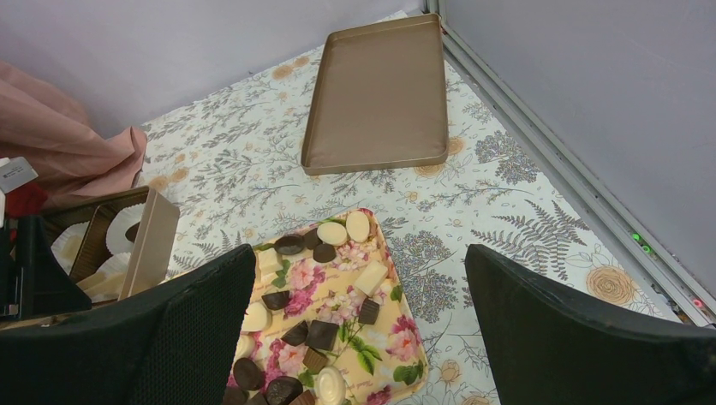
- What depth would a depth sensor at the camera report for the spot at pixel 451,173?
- 0.464 m
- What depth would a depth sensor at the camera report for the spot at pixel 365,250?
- 0.430 m
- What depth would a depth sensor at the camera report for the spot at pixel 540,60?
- 0.469 m
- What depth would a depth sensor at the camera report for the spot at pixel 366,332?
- 0.378 m
